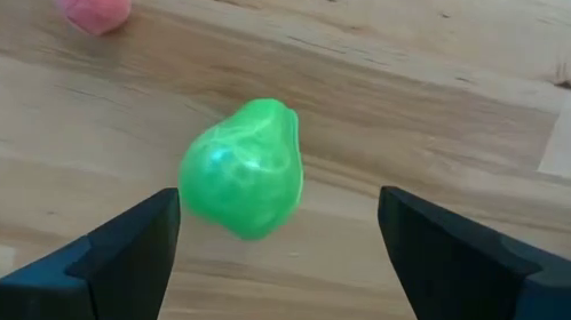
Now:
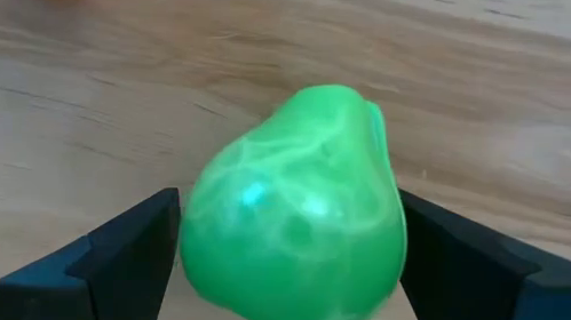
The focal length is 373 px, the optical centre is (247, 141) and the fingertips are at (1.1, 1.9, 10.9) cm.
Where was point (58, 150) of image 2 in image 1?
[102, 129]
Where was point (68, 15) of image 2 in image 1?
[113, 48]
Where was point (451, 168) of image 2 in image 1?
[345, 154]
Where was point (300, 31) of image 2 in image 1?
[252, 65]
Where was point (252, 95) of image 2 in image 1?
[220, 101]
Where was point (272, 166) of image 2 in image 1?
[230, 140]
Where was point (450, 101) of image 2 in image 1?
[344, 112]
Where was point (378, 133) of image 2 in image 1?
[293, 127]
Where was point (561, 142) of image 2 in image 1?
[414, 141]
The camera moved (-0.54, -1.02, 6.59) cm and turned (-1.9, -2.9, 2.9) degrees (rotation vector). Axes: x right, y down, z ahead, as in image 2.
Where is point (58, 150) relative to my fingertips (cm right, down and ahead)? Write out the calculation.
Same point in image 1: (102, 129)
Lens distortion: small
Without the rotation = (102, 129) rotated by (1.9, 2.9, -2.9) degrees = (122, 124)
Disparity in x = 122 - 58 = 64 px
Pixels from centre = 122 - 247 = -125 px
Depth = (focal length * move right - pixels from centre * move ahead) / disparity = (373 * (-0.54) - (-125) * 6.59) / 64 = (-201.42 - (-823.75)) / 64 = 622.33 / 64 = 9.7 cm
Right of the camera = (x - centre x) * depth / focal length = (58 - 247) * 9.7 / 373 = -4.9 cm
Down from the camera = (y - centre y) * depth / focal length = (150 - 141) * 9.7 / 373 = 0.2 cm
Offset = (right, down, depth) - fingertips = (-4.9, 0.2, 9.7) - (1.1, 1.9, 10.9) = (-6.0, -1.7, -1.2) cm
Would closing now pinch that exact spot? no
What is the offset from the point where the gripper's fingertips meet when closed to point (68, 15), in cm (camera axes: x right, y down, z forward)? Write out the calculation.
Same point in image 1: (113, 48)
Lens distortion: small
Without the rotation = (113, 48) rotated by (1.9, 2.9, -2.9) degrees = (128, 43)
Disparity in x = 128 - 68 = 60 px
Pixels from centre = 128 - 247 = -119 px
Depth = (focal length * move right - pixels from centre * move ahead) / disparity = (373 * (-0.54) - (-119) * 6.59) / 60 = (-201.42 - (-784.21)) / 60 = 582.79 / 60 = 9.7 cm
Right of the camera = (x - centre x) * depth / focal length = (68 - 247) * 9.7 / 373 = -4.7 cm
Down from the camera = (y - centre y) * depth / focal length = (15 - 141) * 9.7 / 373 = -3.3 cm
Offset = (right, down, depth) - fingertips = (-4.7, -3.3, 9.7) - (1.1, 1.9, 10.9) = (-5.8, -5.2, -1.2) cm
Would closing now pinch that exact spot? no
